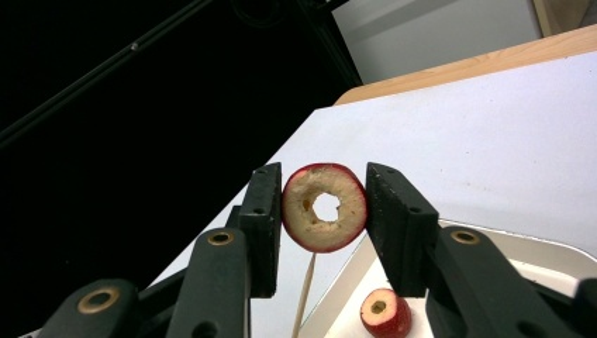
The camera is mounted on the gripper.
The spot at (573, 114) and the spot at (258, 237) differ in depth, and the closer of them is the spot at (258, 237).
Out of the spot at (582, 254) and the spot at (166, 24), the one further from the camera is the spot at (166, 24).
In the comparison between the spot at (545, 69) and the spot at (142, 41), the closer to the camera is the spot at (545, 69).
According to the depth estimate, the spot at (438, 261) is 66 mm from the camera.
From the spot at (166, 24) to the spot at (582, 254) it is 1183 mm.
